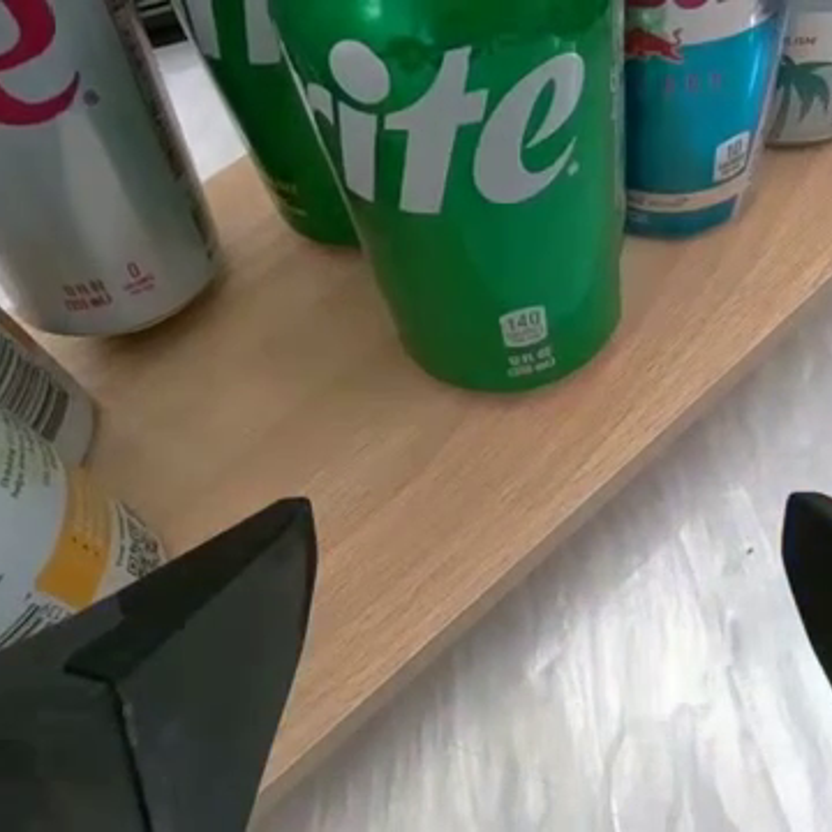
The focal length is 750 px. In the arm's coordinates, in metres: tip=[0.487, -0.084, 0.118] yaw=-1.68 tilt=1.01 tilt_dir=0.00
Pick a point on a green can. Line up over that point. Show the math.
Green can: at (463, 88)
Spot straight below the gripper: (590, 743)
Offset right in the picture ≈ -0.007 m
Offset up in the picture ≈ 0.067 m
Picture right, in the arm's axes = (cos(yaw), sin(yaw)) = (cos(-1.68), sin(-1.68)) = (-0.109, -0.994)
Picture up, in the arm's axes = (-sin(yaw), cos(yaw)) = (0.994, -0.109)
Move = offset right × picture right + offset up × picture up = -0.007 × (-0.109, -0.994) + 0.067 × (0.994, -0.109) = (0.067, 0.000) m
Target = tip + move = (0.487, -0.084) + (0.067, 0.000) = (0.554, -0.084) m
Distance to move = √(0.067² + 0.000²) = 0.067 m
Already lined up (within 0.02 m)? 0.067 ≥ 0.02, so no
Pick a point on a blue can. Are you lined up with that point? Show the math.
Blue can: at (703, 45)
Spot straight below the gripper: (590, 743)
Offset right in the picture ≈ 0.043 m
Offset up in the picture ≈ 0.121 m
Picture right, in the arm's axes = (cos(yaw), sin(yaw)) = (cos(-1.68), sin(-1.68)) = (-0.109, -0.994)
Picture up, in the arm's axes = (-sin(yaw), cos(yaw)) = (0.994, -0.109)
Move = offset right × picture right + offset up × picture up = 0.043 × (-0.109, -0.994) + 0.121 × (0.994, -0.109) = (0.116, -0.056) m
Target = tip + move = (0.487, -0.084) + (0.116, -0.056) = (0.603, -0.140) m
Distance to move = √(0.116² + (-0.056)²) = 0.129 m
Lined up (within 0.02 m)? 0.129 ≥ 0.02, so no
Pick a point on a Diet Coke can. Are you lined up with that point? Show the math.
Diet Coke can: at (15, 82)
Spot straight below the gripper: (590, 743)
Offset right in the picture ≈ -0.108 m
Offset up in the picture ≈ 0.104 m
Picture right, in the arm's axes = (cos(yaw), sin(yaw)) = (cos(-1.68), sin(-1.68)) = (-0.109, -0.994)
Picture up, in the arm's axes = (-sin(yaw), cos(yaw)) = (0.994, -0.109)
Move = offset right × picture right + offset up × picture up = -0.108 × (-0.109, -0.994) + 0.104 × (0.994, -0.109) = (0.115, 0.096) m
Target = tip + move = (0.487, -0.084) + (0.115, 0.096) = (0.602, 0.012) m
Distance to move = √(0.115² + 0.096²) = 0.150 m
Lined up (within 0.02 m)? 0.150 ≥ 0.02, so no
